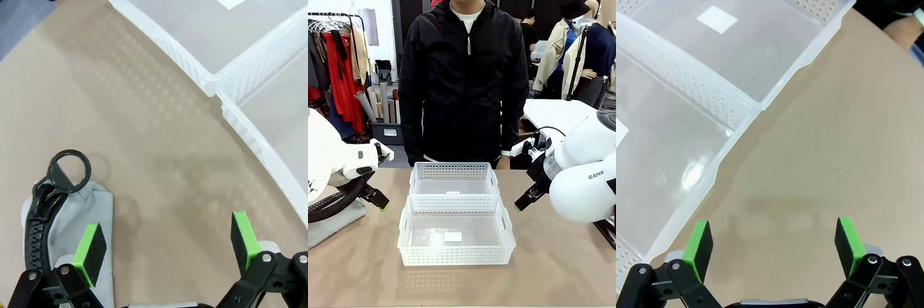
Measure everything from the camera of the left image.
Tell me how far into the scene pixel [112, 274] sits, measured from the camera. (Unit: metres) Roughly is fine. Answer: 0.25m, roughly.
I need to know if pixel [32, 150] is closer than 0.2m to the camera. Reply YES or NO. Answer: NO
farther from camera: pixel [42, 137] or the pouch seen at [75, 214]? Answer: Pixel [42, 137] is the more distant one.
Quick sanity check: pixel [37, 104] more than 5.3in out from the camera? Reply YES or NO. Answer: YES
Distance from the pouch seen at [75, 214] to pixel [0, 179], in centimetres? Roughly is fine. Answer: Straight line: 18cm.
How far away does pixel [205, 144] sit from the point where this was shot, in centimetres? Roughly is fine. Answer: Roughly 24cm from the viewpoint.
